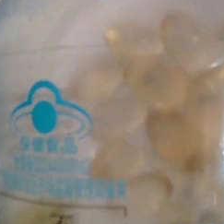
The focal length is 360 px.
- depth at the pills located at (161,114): 5.1 centimetres
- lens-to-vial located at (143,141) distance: 5.0 centimetres
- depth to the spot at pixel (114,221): 4.9 centimetres
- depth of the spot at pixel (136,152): 5.0 centimetres
